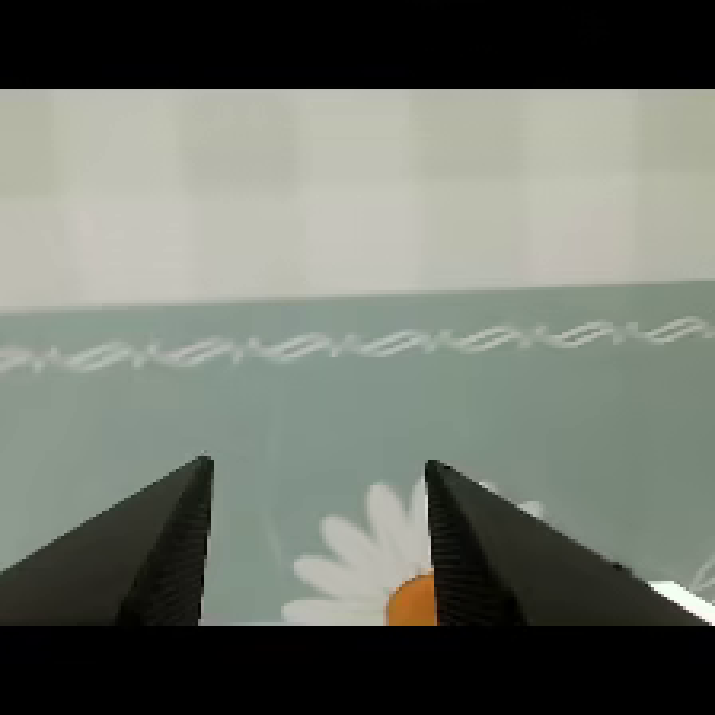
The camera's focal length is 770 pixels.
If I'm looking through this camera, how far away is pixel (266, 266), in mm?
Somewhere near 272mm.
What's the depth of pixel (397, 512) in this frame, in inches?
Close to 11.6in.
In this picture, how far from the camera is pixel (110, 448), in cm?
Pixel (110, 448) sits about 28.2cm away.
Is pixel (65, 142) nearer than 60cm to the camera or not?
Yes
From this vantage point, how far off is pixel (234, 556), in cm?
About 29.4cm from the camera.
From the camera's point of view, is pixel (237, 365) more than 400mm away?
No
